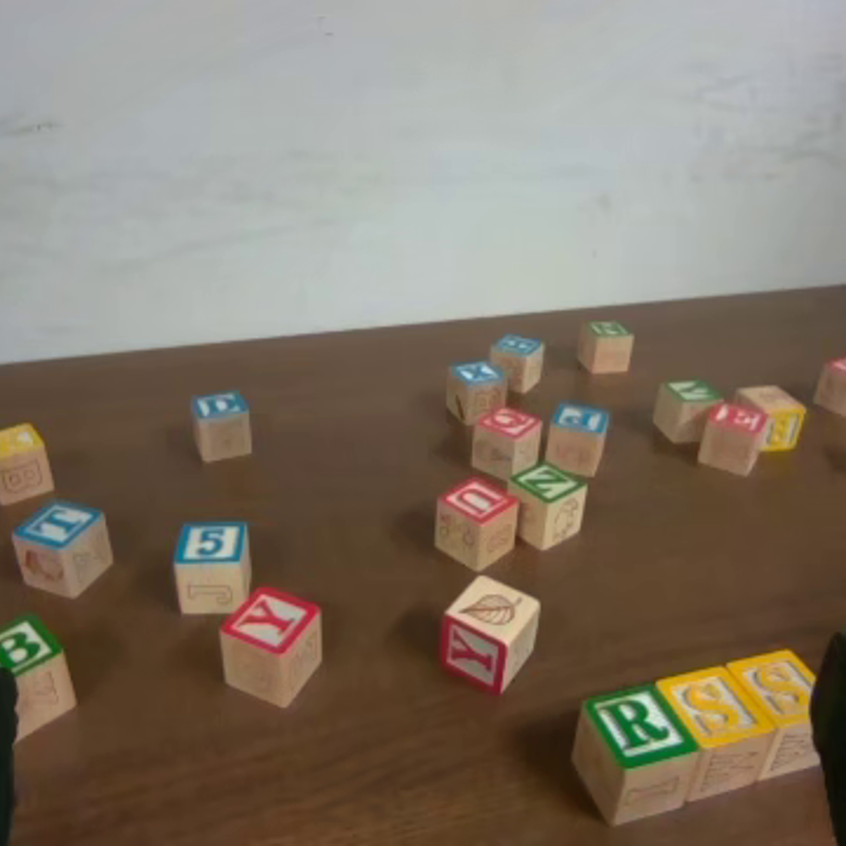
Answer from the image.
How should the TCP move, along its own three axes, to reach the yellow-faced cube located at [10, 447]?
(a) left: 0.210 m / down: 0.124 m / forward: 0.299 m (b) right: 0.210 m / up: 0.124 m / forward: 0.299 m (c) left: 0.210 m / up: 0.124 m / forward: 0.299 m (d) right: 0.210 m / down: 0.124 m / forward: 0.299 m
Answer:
a
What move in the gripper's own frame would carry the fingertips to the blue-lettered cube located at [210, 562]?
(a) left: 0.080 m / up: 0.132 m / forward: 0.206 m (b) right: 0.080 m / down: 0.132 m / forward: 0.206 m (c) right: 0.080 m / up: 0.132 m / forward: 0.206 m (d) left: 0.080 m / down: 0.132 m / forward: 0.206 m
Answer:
d
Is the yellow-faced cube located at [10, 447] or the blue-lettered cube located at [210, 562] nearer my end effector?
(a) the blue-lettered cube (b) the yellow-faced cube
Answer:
a
